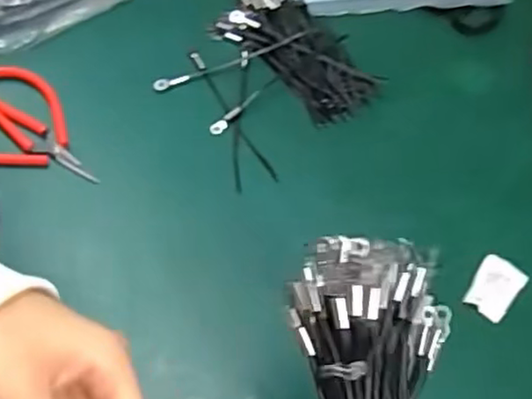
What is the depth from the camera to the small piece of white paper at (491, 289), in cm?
40.8
